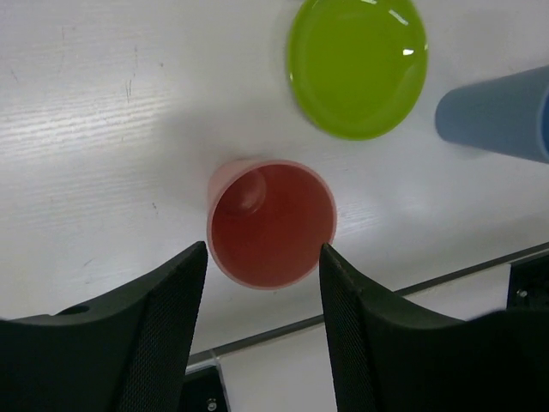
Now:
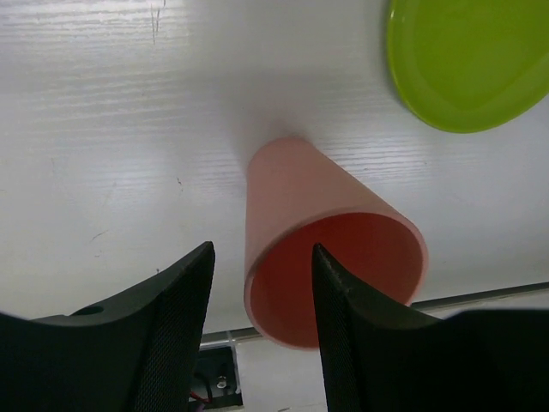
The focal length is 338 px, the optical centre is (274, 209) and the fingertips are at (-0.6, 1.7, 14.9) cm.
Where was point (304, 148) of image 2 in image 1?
[250, 164]
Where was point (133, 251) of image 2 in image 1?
[119, 274]
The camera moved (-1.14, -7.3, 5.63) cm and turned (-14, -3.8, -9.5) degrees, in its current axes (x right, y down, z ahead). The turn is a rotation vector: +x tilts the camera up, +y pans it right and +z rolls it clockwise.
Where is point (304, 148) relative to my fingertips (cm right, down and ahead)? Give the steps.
In image 1: (250, 164)
Lens distortion: small
Corrected for the turn = (250, 164) rotated by (14, 3.8, 9.5) degrees = (287, 74)
Parallax in y = 74 − 148 = -74 px
Pixels from centre = 74 − 209 = -135 px
Depth = (focal length × move down − pixels from centre × move ahead) ÷ parallax = (338 × (-7.3) − (-135) × 5.63) ÷ (-74) = (-2467.4 − (-760.05)) ÷ (-74) = -1707.35 ÷ (-74) = 23.1 cm
Right of the camera = (x − centre x) × depth ÷ focal length = (304 − 274) × 23.1 ÷ 338 = 2.1 cm
Down from the camera = (y − centre y) × depth ÷ focal length = (148 − 209) × 23.1 ÷ 338 = -4.2 cm
Offset = (right, down, depth) − fingertips = (2.1, -4.2, 23.1) − (-0.6, 1.7, 14.9) = (2.7, -5.9, 8.2) cm
Would the fingertips close on that exact spot? no
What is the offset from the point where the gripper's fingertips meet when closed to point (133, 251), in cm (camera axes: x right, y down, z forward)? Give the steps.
In image 1: (119, 274)
Lens distortion: small
Corrected for the turn = (119, 274) rotated by (14, 3.8, 9.5) degrees = (145, 167)
Parallax in y = 167 − 251 = -84 px
Pixels from centre = 167 − 209 = -42 px
Depth = (focal length × move down − pixels from centre × move ahead) ÷ parallax = (338 × (-7.3) − (-42) × 5.63) ÷ (-84) = (-2467.4 − (-236.46)) ÷ (-84) = -2230.94 ÷ (-84) = 26.6 cm
Right of the camera = (x − centre x) × depth ÷ focal length = (133 − 274) × 26.6 ÷ 338 = -11.1 cm
Down from the camera = (y − centre y) × depth ÷ focal length = (251 − 209) × 26.6 ÷ 338 = 3.3 cm
Offset = (right, down, depth) − fingertips = (-11.1, 3.3, 26.6) − (-0.6, 1.7, 14.9) = (-10.5, 1.6, 11.7) cm
Would the fingertips close on that exact spot? no
